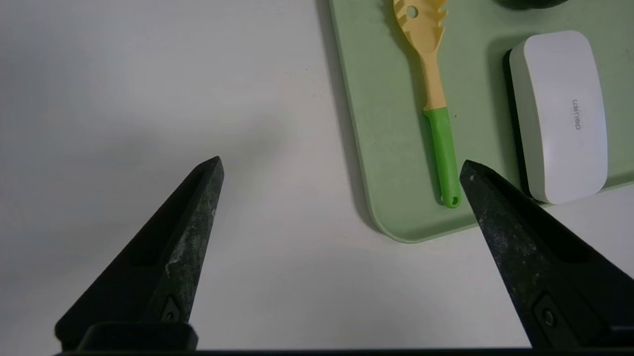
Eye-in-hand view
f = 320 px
> Checking: how far is the point at column 505, row 150 from my camera right now? Report lengths in m.
around 0.259 m
> From the camera, how far is the point at column 305, row 290? Report lengths in m.
around 0.231 m
> Distance of the point at column 331, row 257 from the lens? Report lengths in m.
around 0.234 m
> depth from camera for the point at column 350, row 113
Report lengths in m.
around 0.234 m
> Find out if the point at column 178, row 285 is farther than 0.1 m from the camera
nope
> How far is the point at column 44, row 130 from the point at column 350, row 113? Report lengths in m.
around 0.197 m
> Is the distance from the camera to the point at column 335, row 332 smaller than the distance from the camera to the point at column 44, row 130?
nope
